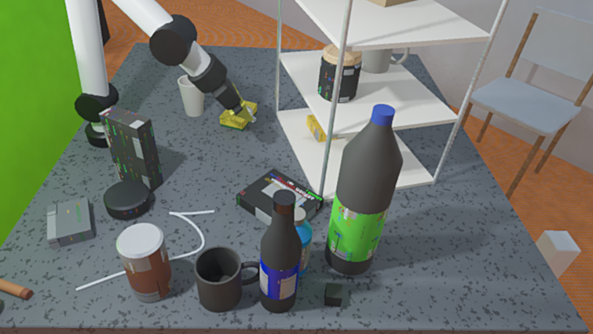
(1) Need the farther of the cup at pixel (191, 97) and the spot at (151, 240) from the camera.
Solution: cup at pixel (191, 97)
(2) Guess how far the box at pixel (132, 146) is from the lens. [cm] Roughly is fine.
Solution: 75
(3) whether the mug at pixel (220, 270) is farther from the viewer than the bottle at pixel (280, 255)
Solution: Yep.
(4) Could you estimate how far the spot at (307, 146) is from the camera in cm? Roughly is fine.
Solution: 96
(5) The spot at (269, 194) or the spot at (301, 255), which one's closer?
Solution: spot at (301, 255)
